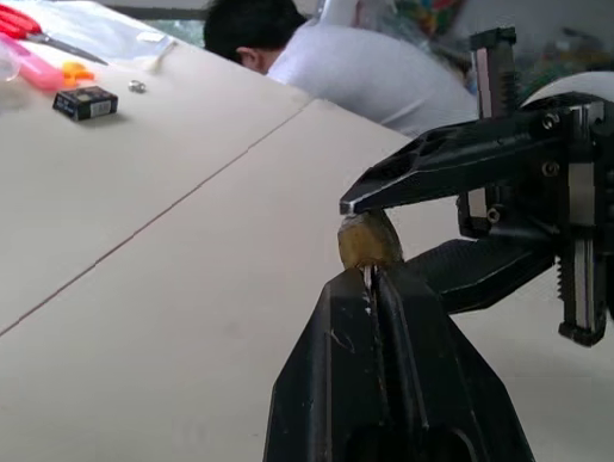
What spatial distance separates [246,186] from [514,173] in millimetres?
305

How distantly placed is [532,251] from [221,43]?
87.6 centimetres

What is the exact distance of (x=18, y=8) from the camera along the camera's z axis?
592 millimetres

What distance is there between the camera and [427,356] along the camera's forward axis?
6.4 centimetres

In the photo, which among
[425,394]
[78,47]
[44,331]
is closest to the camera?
[425,394]

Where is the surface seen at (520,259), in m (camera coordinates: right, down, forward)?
(0.066, 0.009, 0.142)

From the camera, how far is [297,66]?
30.24 inches

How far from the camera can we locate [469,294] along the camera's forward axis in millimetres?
132

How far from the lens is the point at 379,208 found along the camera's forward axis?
0.113m

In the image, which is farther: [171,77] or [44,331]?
[171,77]

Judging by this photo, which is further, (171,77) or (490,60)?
(171,77)

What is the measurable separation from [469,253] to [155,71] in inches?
20.72

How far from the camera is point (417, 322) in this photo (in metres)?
0.070

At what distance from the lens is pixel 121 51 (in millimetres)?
590

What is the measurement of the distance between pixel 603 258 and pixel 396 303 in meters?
0.099

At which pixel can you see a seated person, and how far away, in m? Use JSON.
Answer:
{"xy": [348, 60], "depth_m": 0.775}

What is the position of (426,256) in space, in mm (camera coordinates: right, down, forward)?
(38, 8, 148)

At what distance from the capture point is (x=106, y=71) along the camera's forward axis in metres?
0.530
